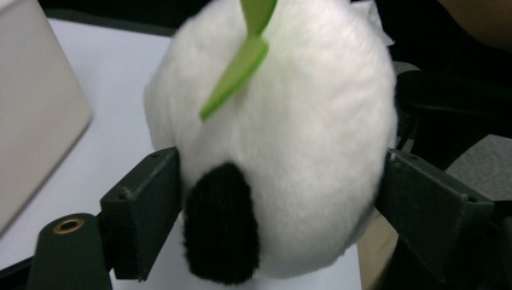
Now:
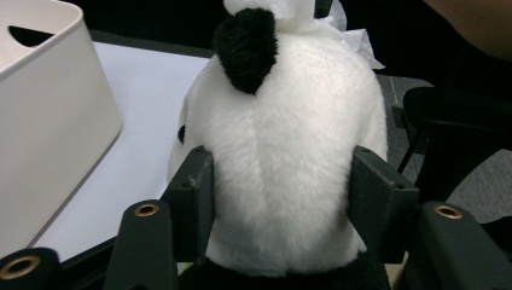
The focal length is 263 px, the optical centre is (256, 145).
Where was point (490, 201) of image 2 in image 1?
[471, 182]
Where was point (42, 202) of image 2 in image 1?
out of view
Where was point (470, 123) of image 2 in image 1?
[461, 108]
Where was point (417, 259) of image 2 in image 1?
on the gripper
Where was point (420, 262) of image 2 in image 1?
on the gripper
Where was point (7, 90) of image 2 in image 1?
out of view
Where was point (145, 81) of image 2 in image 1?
[118, 66]
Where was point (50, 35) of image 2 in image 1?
out of view
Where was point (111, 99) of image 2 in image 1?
[77, 86]
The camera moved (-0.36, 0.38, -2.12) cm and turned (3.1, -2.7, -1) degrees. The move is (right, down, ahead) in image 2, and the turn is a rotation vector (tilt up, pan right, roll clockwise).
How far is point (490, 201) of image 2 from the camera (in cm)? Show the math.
Match in image 1: (471, 182)
Lens distortion: small
With the camera's turn undone = (471, 182) rotated by (-3.1, 2.7, 1) degrees = (494, 203)
Shift in x = 494 - 490 = 4 px, too small to triangulate
Depth ~ 112.9 cm
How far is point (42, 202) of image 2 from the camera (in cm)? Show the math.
Match in image 1: out of view, so can't triangulate
Depth ~ 24.2 cm
